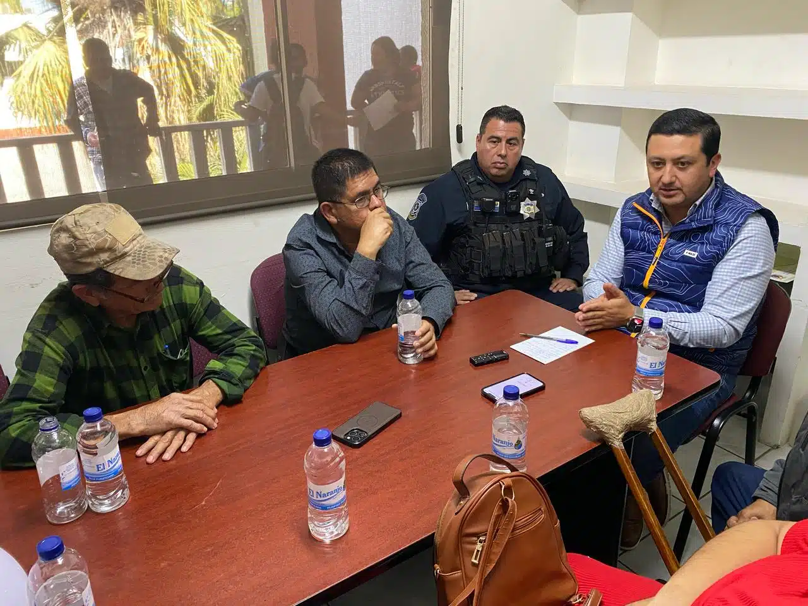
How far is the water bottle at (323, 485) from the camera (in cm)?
108.7
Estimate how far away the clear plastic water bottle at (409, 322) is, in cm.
176.9
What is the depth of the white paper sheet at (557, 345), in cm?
181.3
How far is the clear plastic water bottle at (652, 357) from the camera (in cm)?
155.8
